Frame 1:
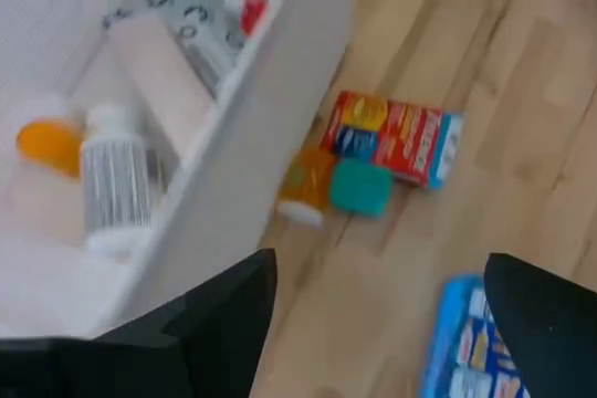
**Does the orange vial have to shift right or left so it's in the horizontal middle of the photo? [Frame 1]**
Right.

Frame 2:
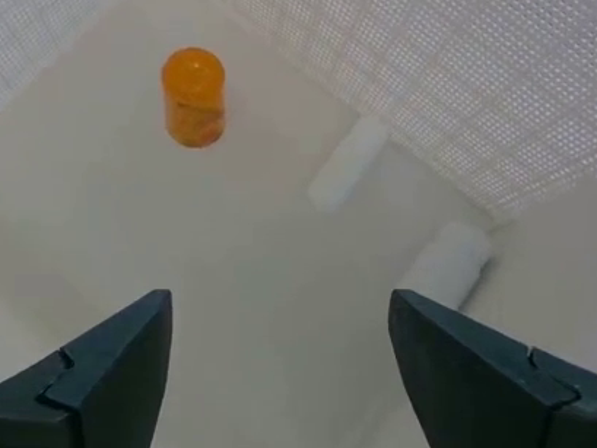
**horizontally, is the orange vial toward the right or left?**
Left.

